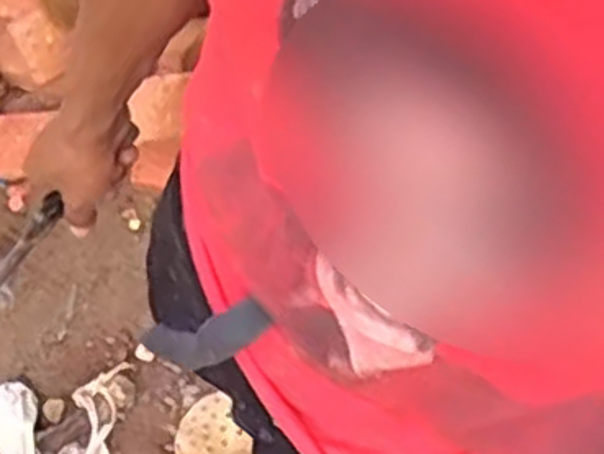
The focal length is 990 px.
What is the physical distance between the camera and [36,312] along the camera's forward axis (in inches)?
53.48

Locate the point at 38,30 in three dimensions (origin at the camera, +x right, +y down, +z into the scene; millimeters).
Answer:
(-380, -287, 1405)

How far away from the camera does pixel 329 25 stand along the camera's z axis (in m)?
0.290

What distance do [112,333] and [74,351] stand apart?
59mm

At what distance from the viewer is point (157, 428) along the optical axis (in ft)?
4.321

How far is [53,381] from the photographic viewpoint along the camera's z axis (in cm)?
135.0

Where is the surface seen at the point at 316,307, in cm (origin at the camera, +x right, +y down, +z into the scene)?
(0.5, 3.2, 40.6)

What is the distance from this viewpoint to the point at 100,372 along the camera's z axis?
1351 mm

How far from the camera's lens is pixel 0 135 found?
141.2 cm

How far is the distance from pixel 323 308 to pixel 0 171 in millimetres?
1126

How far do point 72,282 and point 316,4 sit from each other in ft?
3.747

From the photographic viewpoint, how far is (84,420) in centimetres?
128.9

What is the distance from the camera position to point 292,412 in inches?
23.07

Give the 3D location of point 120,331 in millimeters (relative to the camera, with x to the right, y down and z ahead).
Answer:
(-255, 148, 1375)

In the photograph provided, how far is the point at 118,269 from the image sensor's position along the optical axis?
139.2 cm
